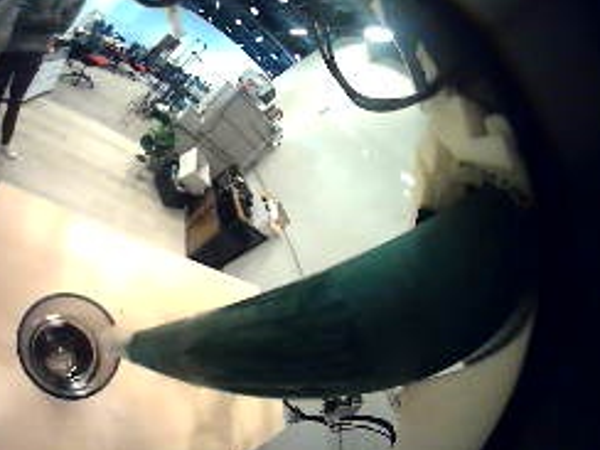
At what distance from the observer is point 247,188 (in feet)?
6.36

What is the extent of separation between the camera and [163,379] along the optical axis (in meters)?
0.26

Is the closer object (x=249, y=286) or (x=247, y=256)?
(x=249, y=286)

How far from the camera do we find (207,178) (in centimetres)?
178.2

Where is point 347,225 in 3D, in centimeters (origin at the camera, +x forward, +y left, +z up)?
(150.4, -36.6, 0.6)

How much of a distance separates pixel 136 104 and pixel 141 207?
250.2 centimetres

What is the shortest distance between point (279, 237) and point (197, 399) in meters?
1.43

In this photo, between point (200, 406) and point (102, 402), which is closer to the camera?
point (102, 402)

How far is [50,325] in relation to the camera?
0.07 m

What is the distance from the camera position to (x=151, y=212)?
4.426ft

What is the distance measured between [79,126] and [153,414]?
2584mm

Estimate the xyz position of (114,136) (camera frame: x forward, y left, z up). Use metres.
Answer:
(1.352, 1.975, 1.242)

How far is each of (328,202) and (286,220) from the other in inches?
15.20

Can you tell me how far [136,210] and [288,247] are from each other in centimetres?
141.0

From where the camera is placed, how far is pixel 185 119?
1.53 m

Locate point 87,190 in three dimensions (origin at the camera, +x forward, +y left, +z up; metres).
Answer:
(0.778, 1.541, 0.388)

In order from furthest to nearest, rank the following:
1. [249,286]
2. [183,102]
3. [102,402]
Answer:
[183,102]
[249,286]
[102,402]

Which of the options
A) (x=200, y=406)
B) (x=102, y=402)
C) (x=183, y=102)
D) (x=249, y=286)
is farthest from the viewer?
(x=183, y=102)

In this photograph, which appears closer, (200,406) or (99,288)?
(99,288)

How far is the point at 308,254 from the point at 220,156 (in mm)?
1483

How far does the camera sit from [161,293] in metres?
0.40

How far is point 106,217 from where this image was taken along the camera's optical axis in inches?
34.01

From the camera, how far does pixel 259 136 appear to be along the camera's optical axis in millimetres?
2065
